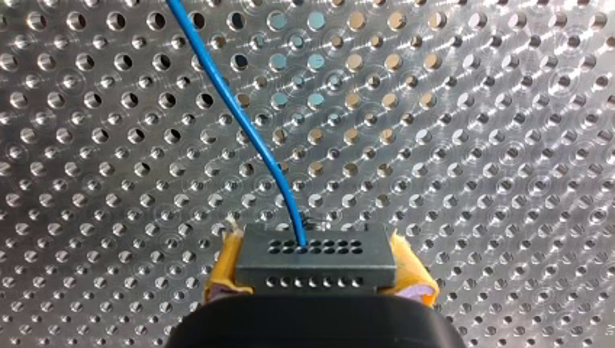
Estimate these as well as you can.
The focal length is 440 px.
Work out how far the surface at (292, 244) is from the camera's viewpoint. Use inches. Estimated at 5 in.
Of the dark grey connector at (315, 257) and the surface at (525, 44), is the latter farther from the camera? Yep
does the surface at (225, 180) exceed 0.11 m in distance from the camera Yep
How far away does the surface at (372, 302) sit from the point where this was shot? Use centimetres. It's roughly 8 cm from the lens.
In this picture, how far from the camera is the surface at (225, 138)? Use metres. About 0.25 m from the camera.
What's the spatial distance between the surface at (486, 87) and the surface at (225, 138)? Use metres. It comes to 0.14 m.
